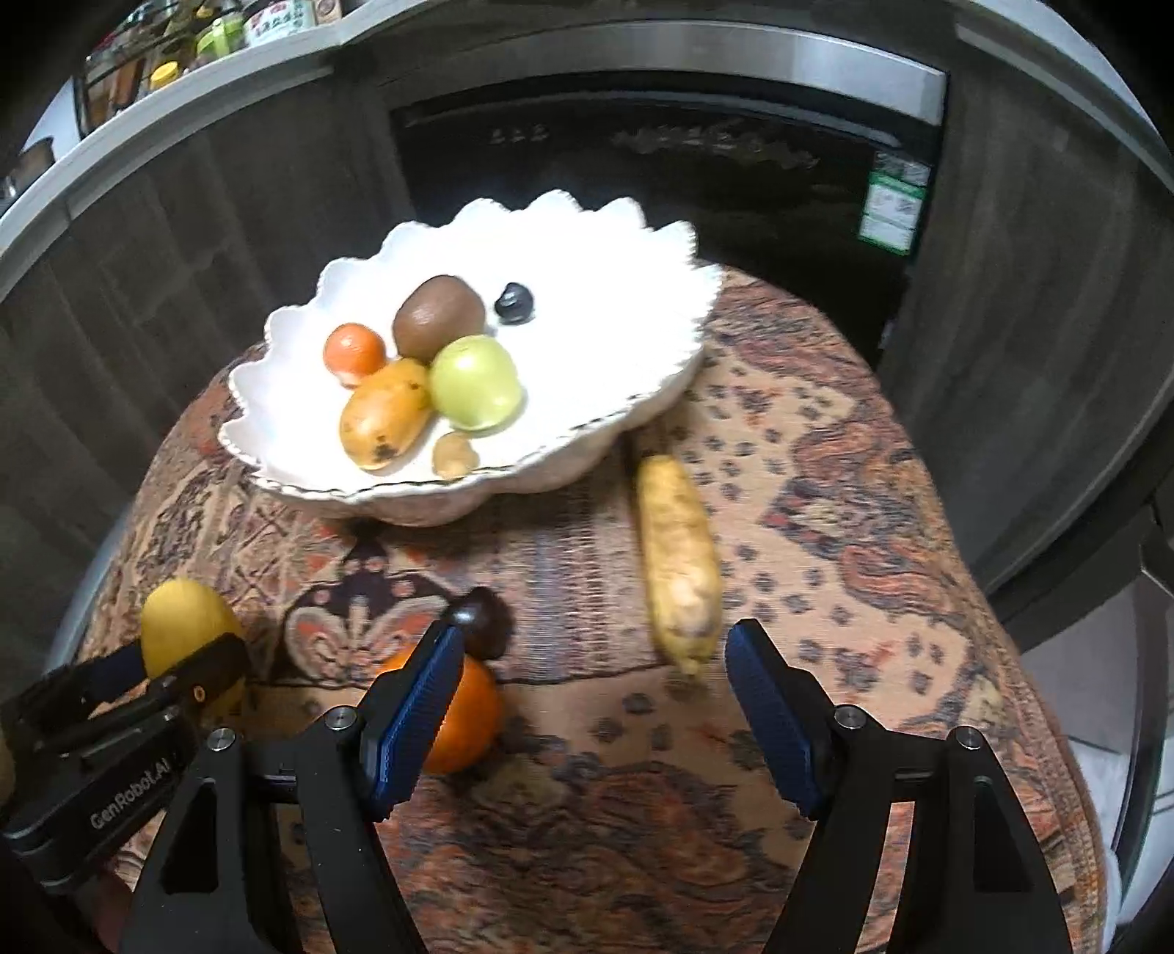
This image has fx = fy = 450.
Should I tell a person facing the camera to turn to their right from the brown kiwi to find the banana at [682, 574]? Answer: no
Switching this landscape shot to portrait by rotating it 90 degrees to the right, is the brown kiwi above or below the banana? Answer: above
